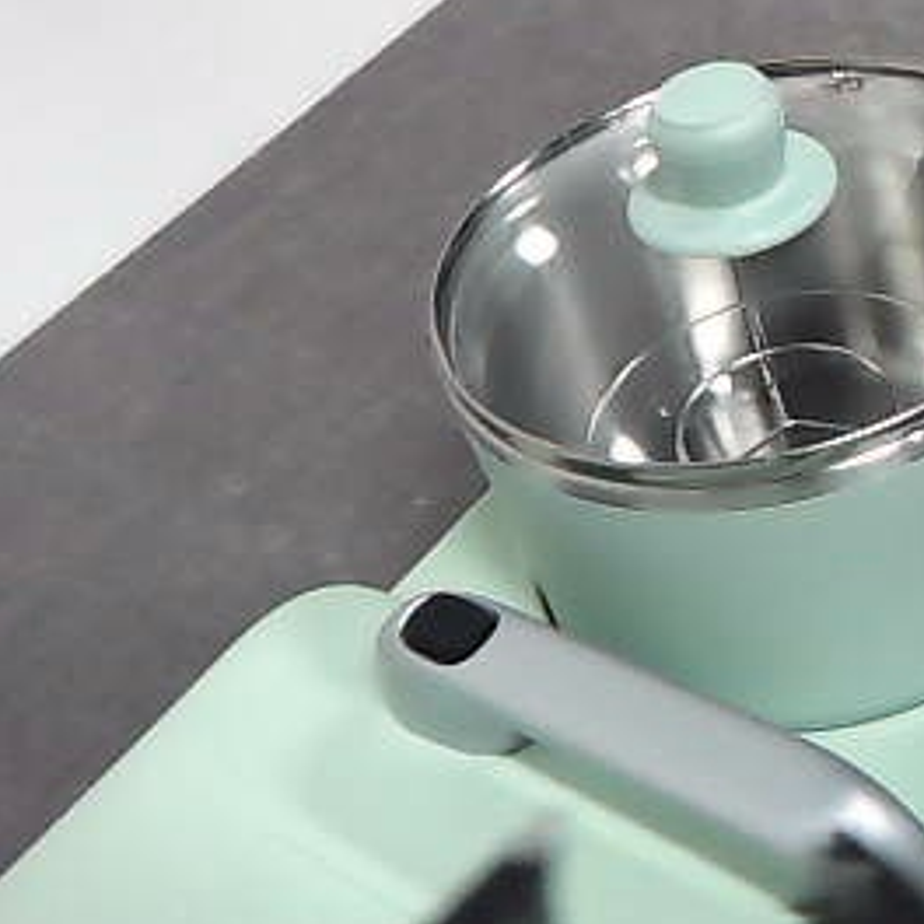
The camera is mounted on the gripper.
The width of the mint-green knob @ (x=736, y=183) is 4.2 cm.
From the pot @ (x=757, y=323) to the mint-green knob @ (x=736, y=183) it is 9.4 cm.
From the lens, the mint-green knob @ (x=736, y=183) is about 35.2 cm away.
